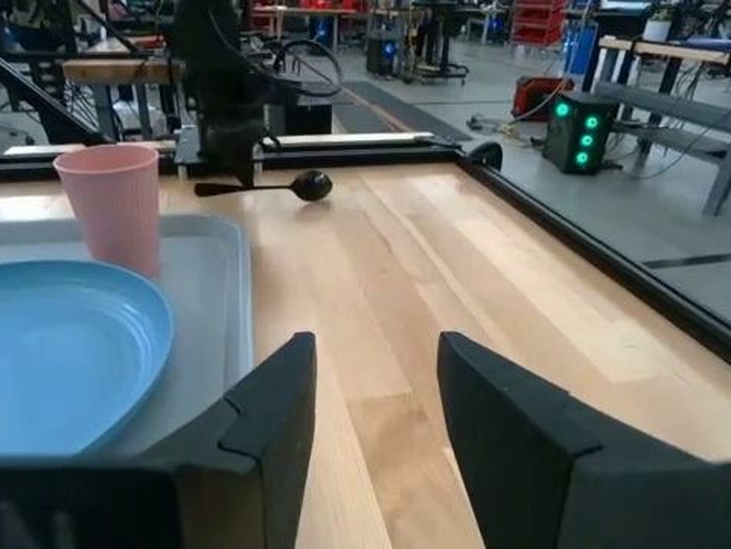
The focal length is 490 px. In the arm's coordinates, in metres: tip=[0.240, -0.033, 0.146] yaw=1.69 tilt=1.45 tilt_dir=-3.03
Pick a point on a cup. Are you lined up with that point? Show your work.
Cup: pixel (107, 173)
Going straight down, the gripper lands: below the picture
Gap right in the picture ~ -0.185 m
Gap up in the picture ~ 0.283 m
Picture right, in the arm's axes = (cos(yaw), sin(yaw)) = (cos(1.69), sin(1.69)) = (-0.119, 0.993)
Picture up, in the arm's axes = (-sin(yaw), cos(yaw)) = (-0.993, -0.119)
Move = gap right * picture right + gap up * picture up = -0.185 * (-0.119, 0.993) + 0.283 * (-0.993, -0.119) = (-0.259, -0.217) m
Target = tip + move = (0.240, -0.033) + (-0.259, -0.217) = (-0.019, -0.250) m
Length of the move = sqrt((-0.259)**2 + (-0.217)**2) = 0.338 m
Lined up (within 0.02 m)? 0.338 >= 0.02, so no
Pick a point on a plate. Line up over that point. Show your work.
Plate: pixel (5, 356)
Going straight down, the gripper lands: below the picture
Gap right in the picture ~ -0.239 m
Gap up in the picture ~ 0.186 m
Picture right, in the arm's axes = (cos(yaw), sin(yaw)) = (cos(1.69), sin(1.69)) = (-0.119, 0.993)
Picture up, in the arm's axes = (-sin(yaw), cos(yaw)) = (-0.993, -0.119)
Move = gap right * picture right + gap up * picture up = -0.239 * (-0.119, 0.993) + 0.186 * (-0.993, -0.119) = (-0.156, -0.259) m
Target = tip + move = (0.240, -0.033) + (-0.156, -0.259) = (0.084, -0.292) m
Length of the move = sqrt((-0.156)**2 + (-0.259)**2) = 0.302 m
Lined up already (within 0.02 m)? 0.302 >= 0.02, so no
